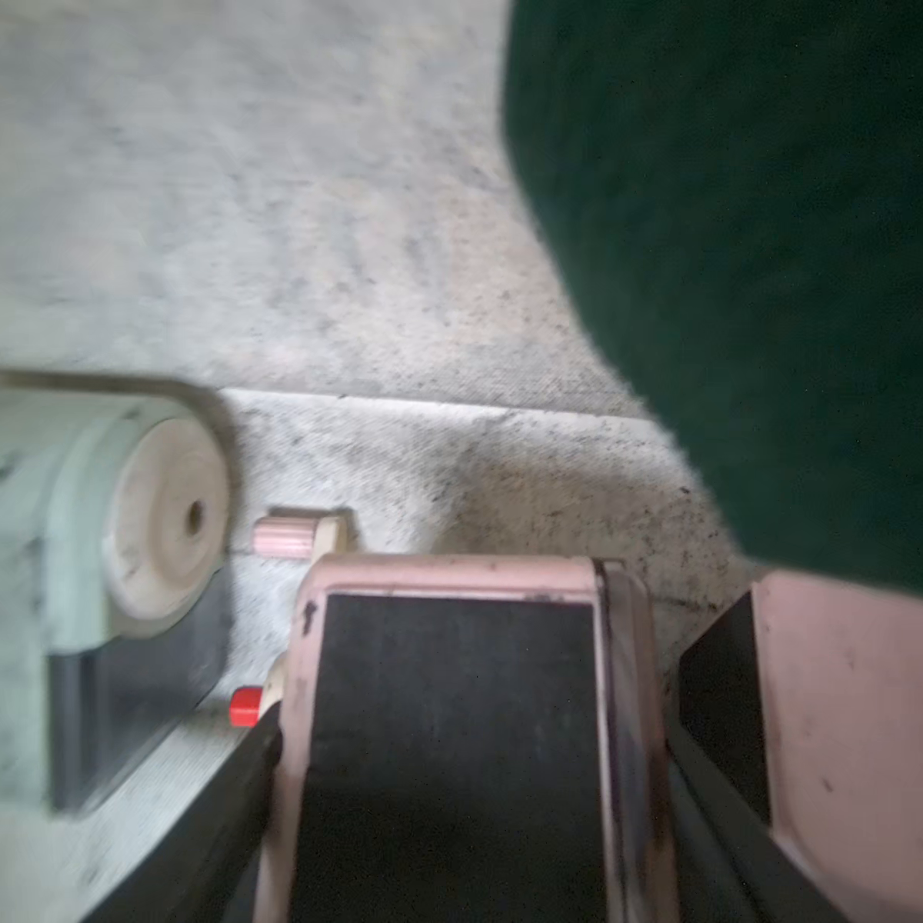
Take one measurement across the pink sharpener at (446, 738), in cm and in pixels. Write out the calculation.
Actual size ≈ 5.2 cm
Opposite edges: (279, 738), (663, 738)
Size in pixels = 663 - 279 = 384 px
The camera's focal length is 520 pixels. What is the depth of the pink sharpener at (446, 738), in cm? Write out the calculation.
Distance from the camera = focal length * actual size / size in pixels = 520 * 5.2 / 384 = 7.0 cm
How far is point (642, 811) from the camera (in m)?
0.066
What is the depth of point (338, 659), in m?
0.072
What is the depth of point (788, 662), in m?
0.097
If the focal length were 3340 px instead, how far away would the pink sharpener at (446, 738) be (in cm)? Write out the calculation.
Distance from the camera = focal length * actual size / size in pixels = 3340 * 5.2 / 384 = 45.2 cm
